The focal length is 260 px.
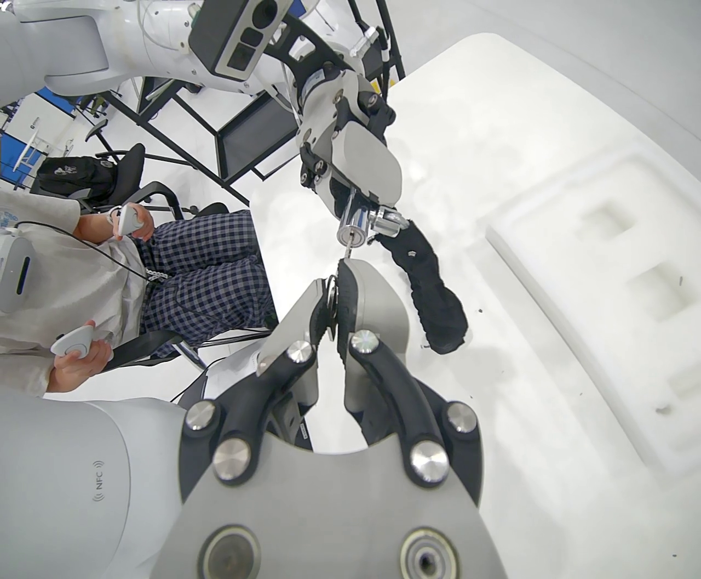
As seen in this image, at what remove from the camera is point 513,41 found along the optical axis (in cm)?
110.8

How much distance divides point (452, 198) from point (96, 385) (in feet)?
6.828

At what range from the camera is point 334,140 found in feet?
0.543

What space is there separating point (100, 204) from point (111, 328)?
1.455m

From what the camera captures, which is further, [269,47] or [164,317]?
[164,317]

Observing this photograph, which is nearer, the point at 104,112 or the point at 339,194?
the point at 339,194

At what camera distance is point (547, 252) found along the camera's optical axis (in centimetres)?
28.8

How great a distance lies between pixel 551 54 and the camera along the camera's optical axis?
1.008 metres

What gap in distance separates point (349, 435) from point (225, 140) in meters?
1.303

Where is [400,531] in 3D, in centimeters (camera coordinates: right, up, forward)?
(1.2, -5.0, 4.7)

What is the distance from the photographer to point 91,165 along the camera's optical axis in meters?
1.561

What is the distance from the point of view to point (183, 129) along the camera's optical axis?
2.259 m

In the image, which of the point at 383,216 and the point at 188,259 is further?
the point at 188,259

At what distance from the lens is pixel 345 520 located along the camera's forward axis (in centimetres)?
4.9

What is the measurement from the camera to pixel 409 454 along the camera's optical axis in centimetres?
5.7

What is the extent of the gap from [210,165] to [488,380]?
6.910ft

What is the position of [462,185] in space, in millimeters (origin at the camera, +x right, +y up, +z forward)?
(189, 141, 394)
